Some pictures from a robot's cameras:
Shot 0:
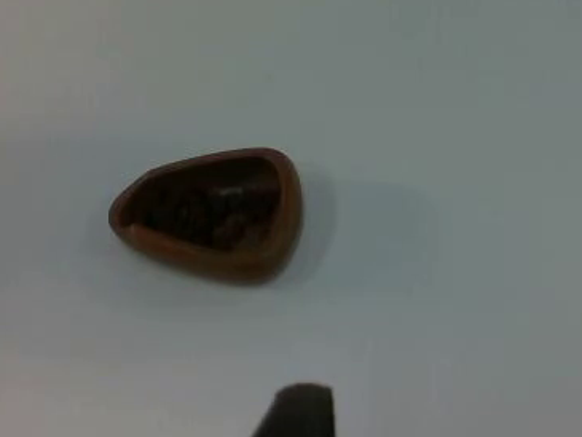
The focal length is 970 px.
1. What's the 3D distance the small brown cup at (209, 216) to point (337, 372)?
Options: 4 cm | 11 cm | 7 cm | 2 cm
11 cm
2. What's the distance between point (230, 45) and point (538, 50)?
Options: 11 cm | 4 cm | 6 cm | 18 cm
18 cm
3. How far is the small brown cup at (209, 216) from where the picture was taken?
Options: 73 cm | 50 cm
50 cm
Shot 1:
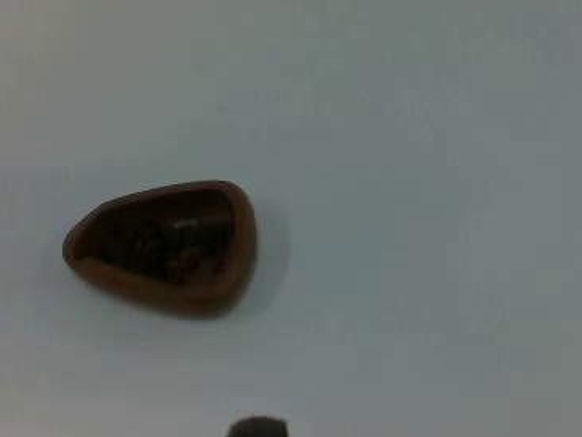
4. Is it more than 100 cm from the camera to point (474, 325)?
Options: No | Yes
No
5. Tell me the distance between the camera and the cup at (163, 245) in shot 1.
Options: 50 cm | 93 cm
50 cm
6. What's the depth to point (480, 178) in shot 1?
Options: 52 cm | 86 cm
52 cm
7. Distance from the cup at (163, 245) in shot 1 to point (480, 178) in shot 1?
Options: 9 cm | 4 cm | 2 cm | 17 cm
17 cm
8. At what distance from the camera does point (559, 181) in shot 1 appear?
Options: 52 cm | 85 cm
52 cm
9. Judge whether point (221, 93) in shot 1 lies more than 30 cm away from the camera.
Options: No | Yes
Yes
